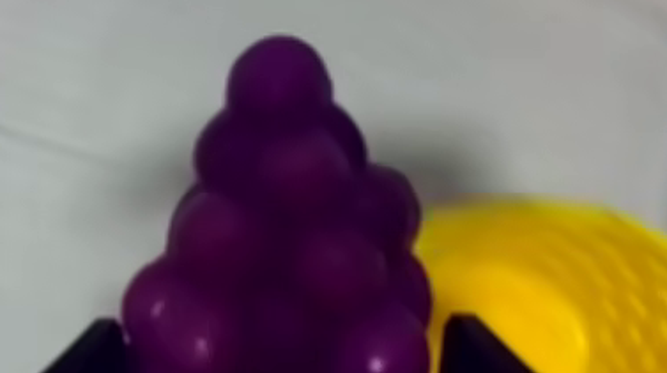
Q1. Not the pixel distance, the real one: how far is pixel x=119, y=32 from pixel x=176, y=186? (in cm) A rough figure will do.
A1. 9

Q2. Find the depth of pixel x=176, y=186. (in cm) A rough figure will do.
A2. 35

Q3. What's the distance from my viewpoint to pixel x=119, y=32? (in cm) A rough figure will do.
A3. 36

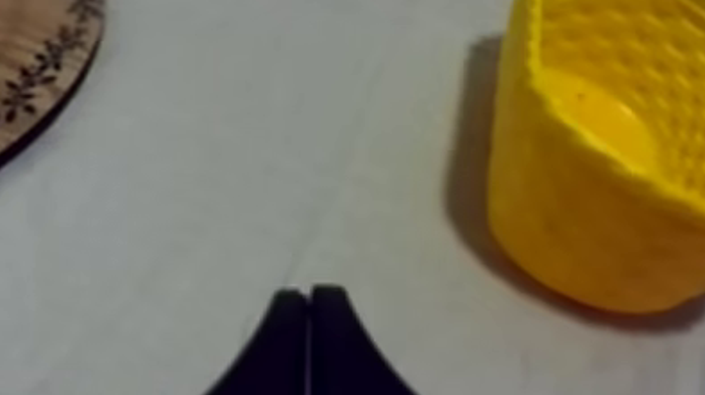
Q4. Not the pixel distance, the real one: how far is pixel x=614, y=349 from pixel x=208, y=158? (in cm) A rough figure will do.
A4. 23

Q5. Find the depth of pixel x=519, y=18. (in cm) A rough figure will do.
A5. 34

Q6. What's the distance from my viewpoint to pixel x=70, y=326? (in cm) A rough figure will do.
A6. 26

